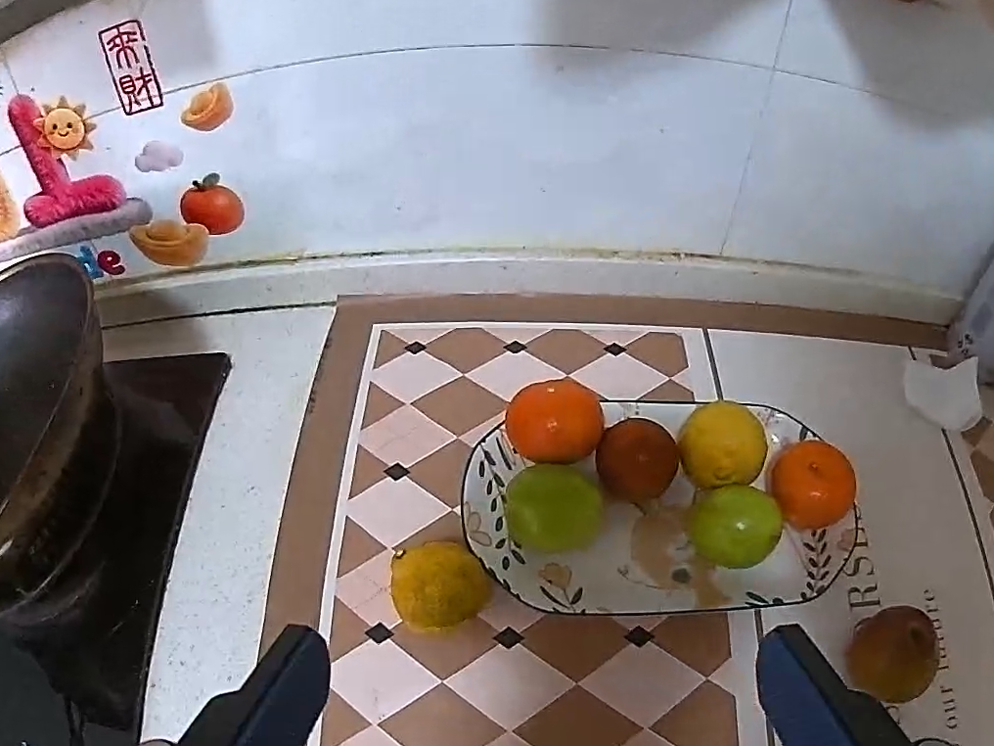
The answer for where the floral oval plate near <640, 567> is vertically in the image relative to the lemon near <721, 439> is down.
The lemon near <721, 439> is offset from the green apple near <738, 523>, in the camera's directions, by 4mm to the left, 53mm up and 23mm forward.
